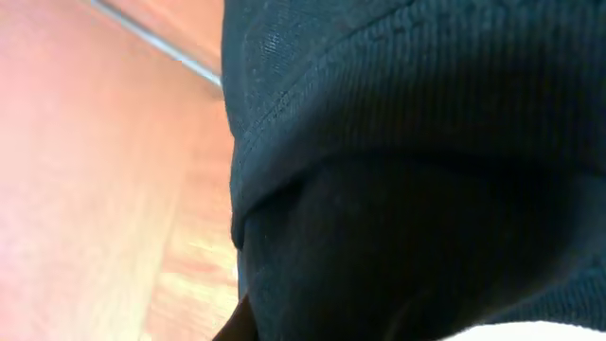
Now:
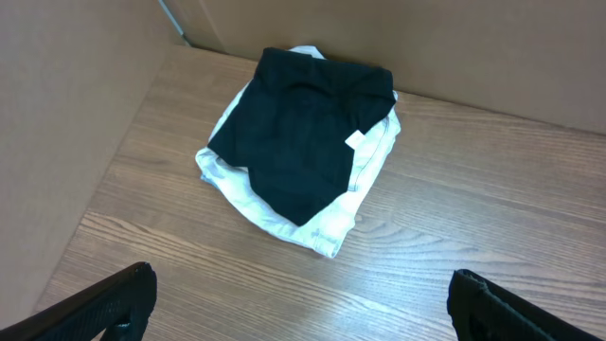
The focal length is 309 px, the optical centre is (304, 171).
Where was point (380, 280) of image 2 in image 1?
out of view
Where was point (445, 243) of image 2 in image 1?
out of view
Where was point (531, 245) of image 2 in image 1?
out of view
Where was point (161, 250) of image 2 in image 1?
out of view
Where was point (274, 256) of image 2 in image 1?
out of view
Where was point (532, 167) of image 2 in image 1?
out of view
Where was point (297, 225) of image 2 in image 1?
out of view
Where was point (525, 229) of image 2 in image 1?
out of view
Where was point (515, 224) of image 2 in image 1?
out of view
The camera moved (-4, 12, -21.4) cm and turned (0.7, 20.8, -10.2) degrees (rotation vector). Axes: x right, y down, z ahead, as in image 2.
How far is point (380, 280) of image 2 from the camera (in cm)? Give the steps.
Match in image 1: out of view, so can't triangulate
Depth by eye: about 47.8 cm
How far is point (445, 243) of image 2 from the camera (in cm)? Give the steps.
Match in image 1: out of view, so can't triangulate
Depth by eye: about 49.1 cm
